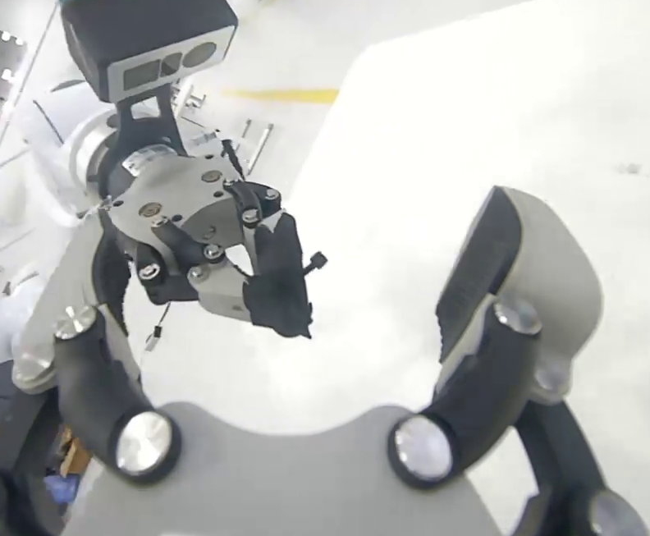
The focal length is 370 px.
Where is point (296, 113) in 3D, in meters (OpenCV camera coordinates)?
(-0.218, -1.169, 2.574)

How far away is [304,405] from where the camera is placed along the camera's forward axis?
1.678 feet

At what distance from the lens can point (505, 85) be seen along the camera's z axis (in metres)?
0.39

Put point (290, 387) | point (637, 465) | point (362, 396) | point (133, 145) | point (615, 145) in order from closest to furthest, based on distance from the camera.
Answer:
point (133, 145) < point (637, 465) < point (615, 145) < point (362, 396) < point (290, 387)

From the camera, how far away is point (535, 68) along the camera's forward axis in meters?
0.36

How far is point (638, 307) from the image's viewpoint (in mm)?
274

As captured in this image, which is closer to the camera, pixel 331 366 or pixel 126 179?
pixel 126 179

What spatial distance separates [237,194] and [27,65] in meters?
9.64

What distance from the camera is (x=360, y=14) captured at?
2191mm

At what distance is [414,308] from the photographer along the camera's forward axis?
0.41 metres

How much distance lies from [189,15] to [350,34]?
2.58 meters

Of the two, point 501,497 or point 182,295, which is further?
point 501,497

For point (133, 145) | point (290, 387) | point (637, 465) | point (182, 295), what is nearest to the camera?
point (182, 295)

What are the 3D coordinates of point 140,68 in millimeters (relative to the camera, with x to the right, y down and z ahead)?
(-77, -83, 131)

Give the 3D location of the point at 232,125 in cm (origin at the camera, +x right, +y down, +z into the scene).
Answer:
(-105.8, -161.9, 383.7)

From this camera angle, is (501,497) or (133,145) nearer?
(133,145)

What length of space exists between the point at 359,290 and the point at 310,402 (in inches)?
6.01

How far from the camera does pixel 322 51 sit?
2519mm

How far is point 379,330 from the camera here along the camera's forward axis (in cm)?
44.5

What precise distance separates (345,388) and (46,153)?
38.4 centimetres

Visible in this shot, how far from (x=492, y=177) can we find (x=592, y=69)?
0.12 m

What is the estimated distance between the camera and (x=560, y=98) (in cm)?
33.7

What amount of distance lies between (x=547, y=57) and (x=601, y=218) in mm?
182
